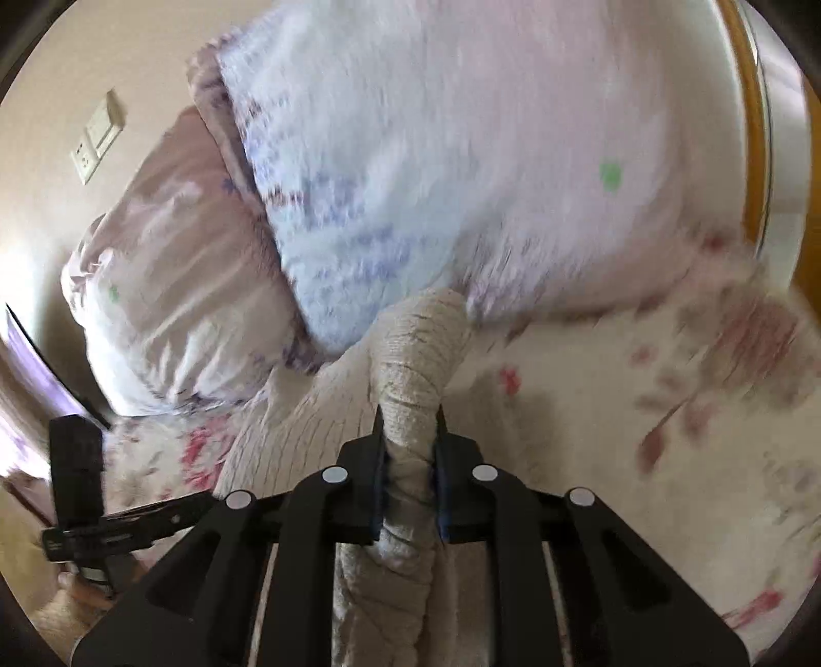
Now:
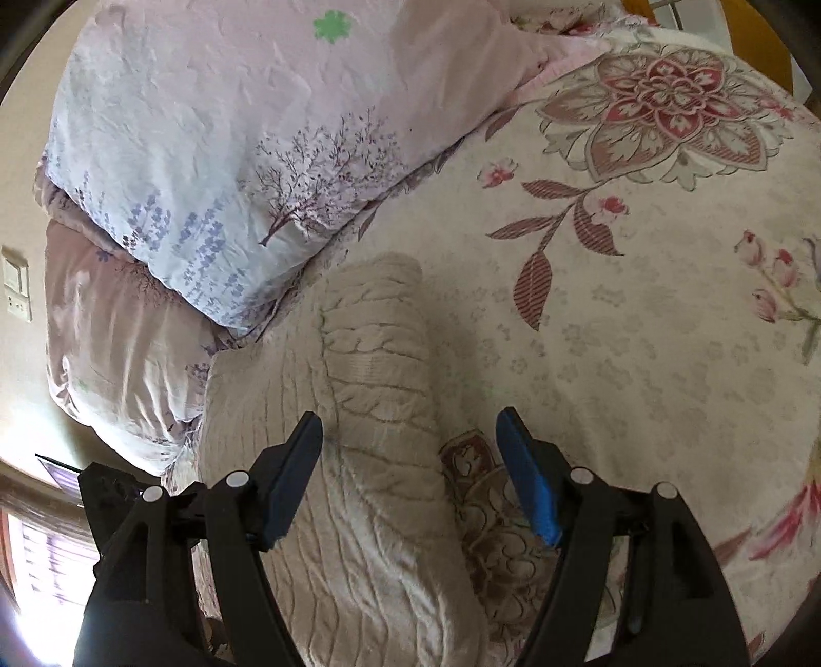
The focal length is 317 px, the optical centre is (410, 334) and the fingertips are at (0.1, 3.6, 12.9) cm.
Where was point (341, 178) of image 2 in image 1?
[534, 290]
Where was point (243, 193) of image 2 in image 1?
[454, 249]
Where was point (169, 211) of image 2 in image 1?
[364, 208]
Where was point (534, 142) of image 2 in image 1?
[670, 341]
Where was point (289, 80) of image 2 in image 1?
[561, 192]
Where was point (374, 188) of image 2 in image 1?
[543, 310]
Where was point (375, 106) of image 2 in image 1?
[599, 255]
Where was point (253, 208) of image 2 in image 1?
[450, 266]
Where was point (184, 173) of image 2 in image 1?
[414, 189]
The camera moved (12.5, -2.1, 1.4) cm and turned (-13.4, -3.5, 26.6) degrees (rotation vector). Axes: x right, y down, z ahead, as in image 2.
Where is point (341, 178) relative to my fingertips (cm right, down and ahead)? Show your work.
Match in image 1: (534, 290)
Lens distortion: too large to triangulate
Depth ≈ 20.4 cm
Right of the camera ≈ -4.9 cm
Down from the camera ≈ -11.2 cm
From the fingertips = (right, down, depth) - fingertips = (-4.9, -11.2, 20.4) - (0.1, 3.6, 12.9) = (-5.0, -14.8, 7.5) cm
Would closing now pinch that exact spot? no
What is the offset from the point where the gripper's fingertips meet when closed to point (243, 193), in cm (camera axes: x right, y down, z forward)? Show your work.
Match in image 1: (454, 249)
Lens distortion: too large to triangulate
Depth ≈ 19.3 cm
Right of the camera ≈ -12.3 cm
Down from the camera ≈ -10.4 cm
From the fingertips = (right, down, depth) - fingertips = (-12.3, -10.4, 19.3) - (0.1, 3.6, 12.9) = (-12.4, -14.0, 6.4) cm
Would closing now pinch that exact spot? no
